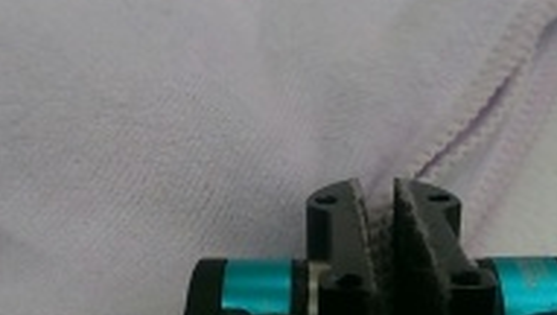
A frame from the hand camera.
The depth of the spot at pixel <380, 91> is 16.1 centimetres.
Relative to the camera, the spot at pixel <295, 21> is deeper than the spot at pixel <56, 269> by 4.3 centimetres.
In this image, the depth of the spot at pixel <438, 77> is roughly 15.9 centimetres.
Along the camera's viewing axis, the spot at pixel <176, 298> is 12.8 centimetres out.
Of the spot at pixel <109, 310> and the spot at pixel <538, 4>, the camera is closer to the spot at pixel <109, 310>.
